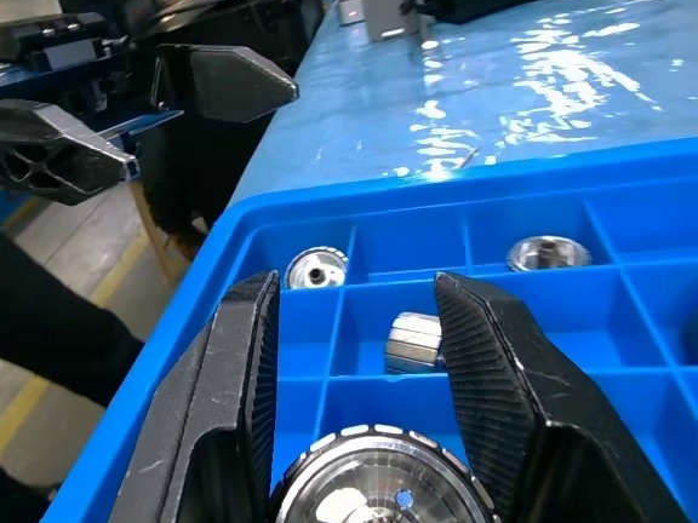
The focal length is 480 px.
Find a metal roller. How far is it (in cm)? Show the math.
Pixel: (384, 503)
Endpoints: (285, 480), (478, 480)
Apparent span = 478 − 285 = 193 px
Actual span ≈ 2.8 cm
Distance = focal length × actual span / apparent span = 480 × 2.8 / 193 = 7.0 cm
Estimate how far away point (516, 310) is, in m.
0.077
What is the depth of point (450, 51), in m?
0.540
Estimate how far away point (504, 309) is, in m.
0.077
